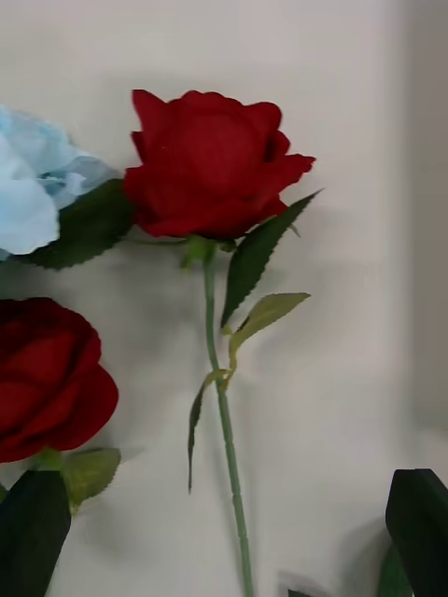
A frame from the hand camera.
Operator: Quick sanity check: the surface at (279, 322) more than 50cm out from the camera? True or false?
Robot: false
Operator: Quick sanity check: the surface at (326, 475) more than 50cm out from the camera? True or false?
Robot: false
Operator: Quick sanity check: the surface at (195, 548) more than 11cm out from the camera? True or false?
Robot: true
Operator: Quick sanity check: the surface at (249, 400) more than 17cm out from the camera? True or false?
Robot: true
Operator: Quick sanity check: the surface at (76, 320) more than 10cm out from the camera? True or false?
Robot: true
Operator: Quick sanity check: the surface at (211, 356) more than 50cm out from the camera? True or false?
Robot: false
